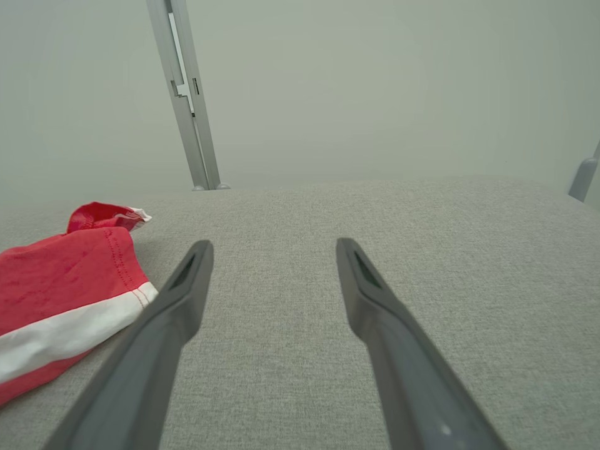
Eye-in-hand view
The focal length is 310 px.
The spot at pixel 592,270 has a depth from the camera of 28.1 cm.
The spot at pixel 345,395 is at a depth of 19.1 cm.
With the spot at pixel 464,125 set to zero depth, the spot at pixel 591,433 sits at -58.1 cm.
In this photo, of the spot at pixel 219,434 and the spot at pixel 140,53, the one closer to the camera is the spot at pixel 219,434.
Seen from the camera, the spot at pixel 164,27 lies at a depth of 60.8 cm.
